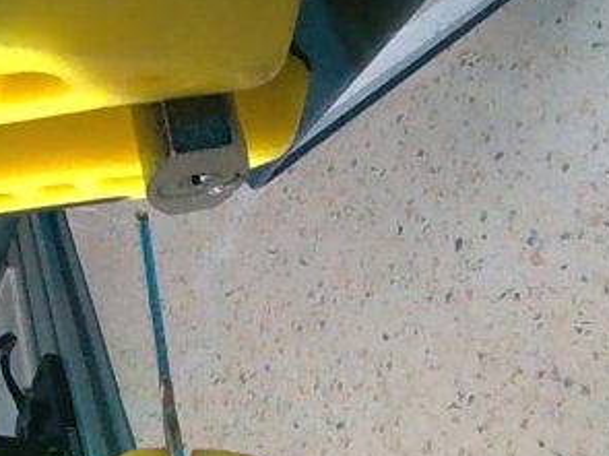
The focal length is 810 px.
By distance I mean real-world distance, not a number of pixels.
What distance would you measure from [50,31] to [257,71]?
0.03 metres

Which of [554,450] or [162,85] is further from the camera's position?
[554,450]

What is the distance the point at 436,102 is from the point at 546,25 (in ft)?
0.15

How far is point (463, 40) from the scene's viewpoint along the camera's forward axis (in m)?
0.27

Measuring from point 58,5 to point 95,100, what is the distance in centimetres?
1.3

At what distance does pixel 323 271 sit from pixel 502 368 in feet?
0.31

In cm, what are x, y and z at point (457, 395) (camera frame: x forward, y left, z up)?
(24.1, -4.2, -4.7)

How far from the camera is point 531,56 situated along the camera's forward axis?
0.811 feet

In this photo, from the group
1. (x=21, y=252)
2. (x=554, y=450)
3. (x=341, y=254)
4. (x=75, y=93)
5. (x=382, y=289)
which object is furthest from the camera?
(x=21, y=252)

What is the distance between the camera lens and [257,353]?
0.33 meters

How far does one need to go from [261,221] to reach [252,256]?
0.62 inches

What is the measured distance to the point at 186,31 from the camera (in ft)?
0.27

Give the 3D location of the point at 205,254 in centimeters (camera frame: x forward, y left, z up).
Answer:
(39.2, 4.9, -1.3)

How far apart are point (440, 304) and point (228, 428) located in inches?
4.96

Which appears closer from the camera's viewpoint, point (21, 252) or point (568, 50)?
point (568, 50)

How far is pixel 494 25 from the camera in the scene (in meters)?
0.26

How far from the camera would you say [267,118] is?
4.54 inches

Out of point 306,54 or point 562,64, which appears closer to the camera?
point 306,54

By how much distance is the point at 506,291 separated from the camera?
0.23m

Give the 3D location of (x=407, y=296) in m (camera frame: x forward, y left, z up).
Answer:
(0.268, -0.032, -0.022)

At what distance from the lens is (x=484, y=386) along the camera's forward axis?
9.20 inches

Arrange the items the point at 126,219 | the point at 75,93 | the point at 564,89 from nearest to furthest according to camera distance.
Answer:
the point at 75,93
the point at 564,89
the point at 126,219

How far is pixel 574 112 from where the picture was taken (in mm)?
230
